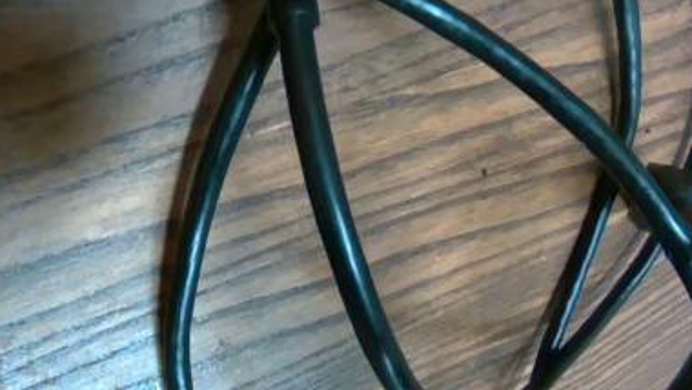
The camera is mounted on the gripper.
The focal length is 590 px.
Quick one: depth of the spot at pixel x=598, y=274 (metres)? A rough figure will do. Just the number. 0.18
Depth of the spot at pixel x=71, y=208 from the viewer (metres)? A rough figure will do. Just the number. 0.09
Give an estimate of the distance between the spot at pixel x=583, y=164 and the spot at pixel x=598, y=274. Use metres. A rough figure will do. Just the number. 0.04
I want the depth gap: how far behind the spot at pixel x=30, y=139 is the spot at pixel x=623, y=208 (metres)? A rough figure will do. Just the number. 0.09
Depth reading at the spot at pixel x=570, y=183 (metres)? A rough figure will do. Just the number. 0.16
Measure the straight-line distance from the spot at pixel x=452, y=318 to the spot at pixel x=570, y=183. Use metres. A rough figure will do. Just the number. 0.05
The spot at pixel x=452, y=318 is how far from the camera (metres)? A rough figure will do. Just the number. 0.15
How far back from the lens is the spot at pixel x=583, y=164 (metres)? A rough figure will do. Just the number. 0.16
